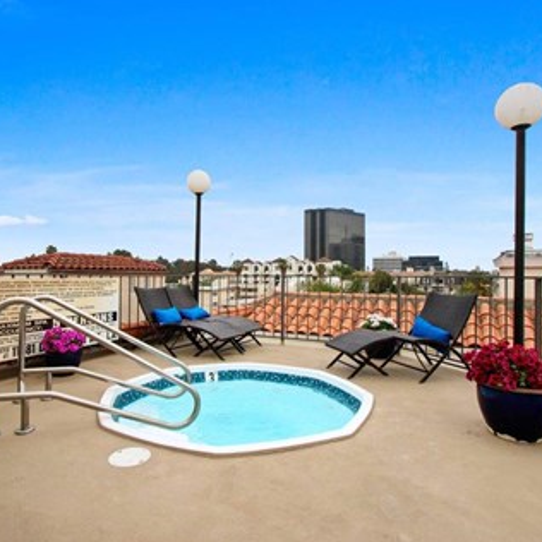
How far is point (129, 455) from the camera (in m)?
2.56
